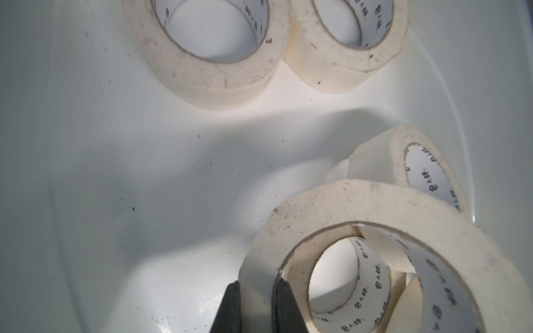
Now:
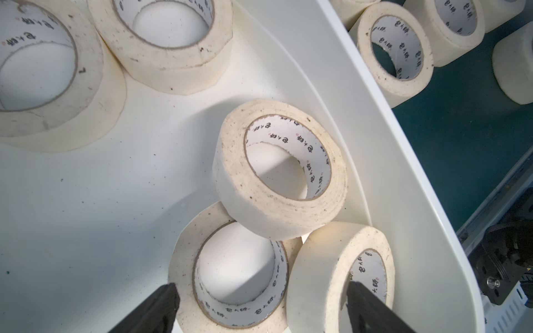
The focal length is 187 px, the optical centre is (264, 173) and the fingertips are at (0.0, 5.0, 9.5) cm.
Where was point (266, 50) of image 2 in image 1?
[415, 74]
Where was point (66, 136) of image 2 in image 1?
[229, 98]
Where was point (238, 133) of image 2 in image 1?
[400, 154]
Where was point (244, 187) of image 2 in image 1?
[411, 206]
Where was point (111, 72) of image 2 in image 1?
[283, 49]
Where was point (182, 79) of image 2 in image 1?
[338, 78]
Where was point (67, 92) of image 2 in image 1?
[251, 58]
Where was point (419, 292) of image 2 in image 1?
out of view
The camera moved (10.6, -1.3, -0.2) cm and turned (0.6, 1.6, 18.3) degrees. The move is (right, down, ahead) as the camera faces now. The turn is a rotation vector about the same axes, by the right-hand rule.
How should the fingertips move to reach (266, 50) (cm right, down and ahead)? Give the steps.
Match in image 1: (415, 74)
Lens distortion: small
With the camera's turn undone = (415, 74) rotated by (-0.6, -1.6, -18.3) degrees = (369, 38)
Shift in x = 369 - 266 = 103 px
Pixels from centre = 369 - 264 = 105 px
Depth = (focal length * move right - pixels from centre * move ahead) / shift = (187 * 10.6 - 105 * (-0.2)) / 103 = (1982.2 - (-21)) / 103 = 2003.2 / 103 = 19.4 cm
Right of the camera: about 0.3 cm
Down from the camera: about -12.0 cm
Offset = (right, down, depth) - fingertips = (0.3, -12.0, 19.4) - (0.0, 5.0, 9.5) = (0.3, -17.0, 9.9) cm
If I closed now, would that point be between the fingertips? no
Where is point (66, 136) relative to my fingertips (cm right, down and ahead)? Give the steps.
Match in image 1: (229, 98)
Lens distortion: small
With the camera's turn undone = (229, 98) rotated by (-0.6, -1.6, -18.3) degrees = (202, 115)
Shift in x = 202 - 66 = 136 px
Pixels from centre = 202 - 264 = -62 px
Depth = (focal length * move right - pixels from centre * move ahead) / shift = (187 * 10.6 - (-62) * (-0.2)) / 136 = (1982.2 - 12.4) / 136 = 1969.8 / 136 = 14.5 cm
Right of the camera = (x - centre x) * depth / focal length = (66 - 264) * 14.5 / 187 = -15.4 cm
Down from the camera = (y - centre y) * depth / focal length = (136 - 173) * 14.5 / 187 = -2.9 cm
Offset = (right, down, depth) - fingertips = (-15.4, -2.9, 14.5) - (0.0, 5.0, 9.5) = (-15.4, -7.9, 5.0) cm
If I closed now, would that point be between the fingertips? no
